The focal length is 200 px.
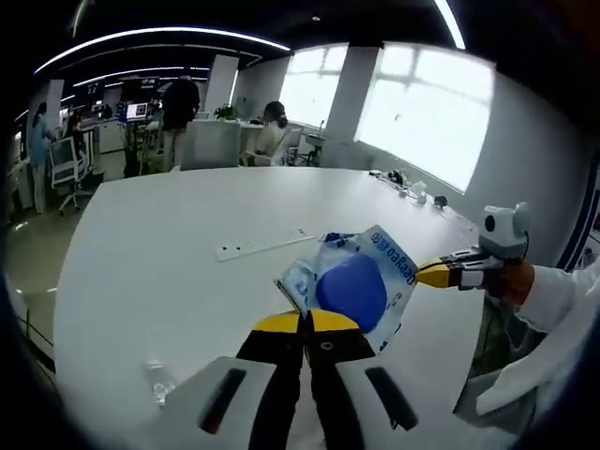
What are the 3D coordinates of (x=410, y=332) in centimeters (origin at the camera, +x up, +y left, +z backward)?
(-23.5, -22.4, -33.7)

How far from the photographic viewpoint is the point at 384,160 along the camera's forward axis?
2.40 meters

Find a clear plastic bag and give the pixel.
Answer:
(394, 266)

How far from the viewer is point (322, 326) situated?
0.09 metres

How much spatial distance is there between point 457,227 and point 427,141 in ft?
4.72

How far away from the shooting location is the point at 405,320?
1.198 feet

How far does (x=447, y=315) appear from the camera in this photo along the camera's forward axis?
38.8 cm

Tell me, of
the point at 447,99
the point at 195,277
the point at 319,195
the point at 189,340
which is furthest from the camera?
the point at 447,99

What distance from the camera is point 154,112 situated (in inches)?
91.66

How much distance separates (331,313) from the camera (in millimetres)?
104

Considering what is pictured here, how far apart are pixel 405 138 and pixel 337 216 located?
2149mm

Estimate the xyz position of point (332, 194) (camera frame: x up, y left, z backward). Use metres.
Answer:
(0.134, -0.120, -0.904)

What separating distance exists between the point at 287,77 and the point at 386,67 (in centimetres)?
244.9

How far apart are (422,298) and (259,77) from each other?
19.459ft

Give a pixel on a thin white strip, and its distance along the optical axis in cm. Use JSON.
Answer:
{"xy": [263, 247], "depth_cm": 47.8}

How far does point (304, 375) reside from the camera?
0.766 ft

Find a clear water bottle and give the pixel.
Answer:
(158, 377)

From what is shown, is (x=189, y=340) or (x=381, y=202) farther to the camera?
(x=381, y=202)

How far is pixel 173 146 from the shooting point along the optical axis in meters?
1.99

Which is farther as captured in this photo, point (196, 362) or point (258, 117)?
point (258, 117)

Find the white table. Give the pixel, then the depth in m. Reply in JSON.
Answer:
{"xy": [160, 225], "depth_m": 0.431}
